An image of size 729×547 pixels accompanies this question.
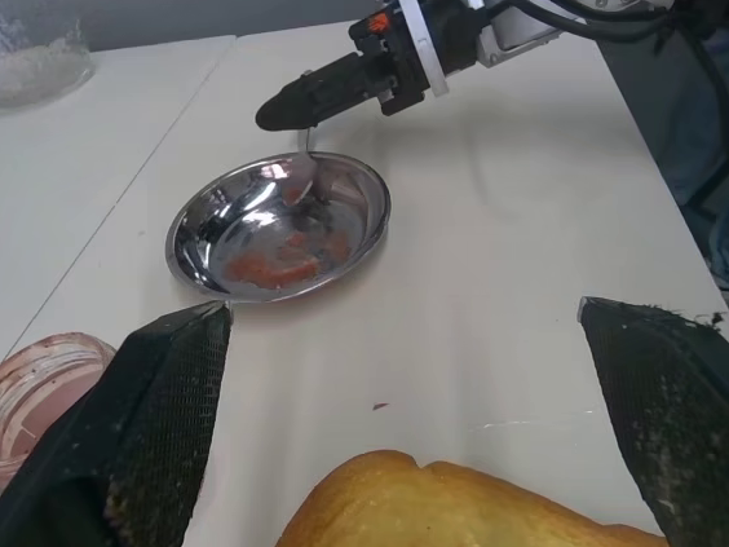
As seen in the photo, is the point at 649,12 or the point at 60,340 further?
the point at 649,12

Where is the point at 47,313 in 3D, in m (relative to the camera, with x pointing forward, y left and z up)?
(0.322, 0.202, -0.026)

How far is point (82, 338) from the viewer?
19.0cm

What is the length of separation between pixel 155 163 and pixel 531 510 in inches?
15.54

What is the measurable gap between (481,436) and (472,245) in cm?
12.0

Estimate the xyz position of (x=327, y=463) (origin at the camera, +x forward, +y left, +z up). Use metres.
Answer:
(0.222, 0.016, -0.083)

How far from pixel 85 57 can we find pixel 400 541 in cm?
66.4

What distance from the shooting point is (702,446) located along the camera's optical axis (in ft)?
0.212

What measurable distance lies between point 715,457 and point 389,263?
243 mm

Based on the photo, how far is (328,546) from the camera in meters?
0.181

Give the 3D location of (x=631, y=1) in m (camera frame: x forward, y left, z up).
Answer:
(0.268, -0.143, 0.145)

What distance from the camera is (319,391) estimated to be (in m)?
0.249

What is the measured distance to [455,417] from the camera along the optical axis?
226 millimetres

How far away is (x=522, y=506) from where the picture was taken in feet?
0.583

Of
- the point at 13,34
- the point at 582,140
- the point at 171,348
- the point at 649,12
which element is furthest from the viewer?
the point at 13,34

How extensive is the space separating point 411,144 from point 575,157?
4.62 inches

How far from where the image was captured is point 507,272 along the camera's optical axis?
28.1 cm

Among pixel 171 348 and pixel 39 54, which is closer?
pixel 171 348

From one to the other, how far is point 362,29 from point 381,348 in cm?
18.9

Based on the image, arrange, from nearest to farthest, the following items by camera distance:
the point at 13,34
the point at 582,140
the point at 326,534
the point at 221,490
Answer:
the point at 326,534
the point at 221,490
the point at 582,140
the point at 13,34

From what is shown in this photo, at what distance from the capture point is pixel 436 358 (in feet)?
0.820

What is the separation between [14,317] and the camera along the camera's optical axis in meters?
0.325

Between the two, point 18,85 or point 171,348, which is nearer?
point 171,348
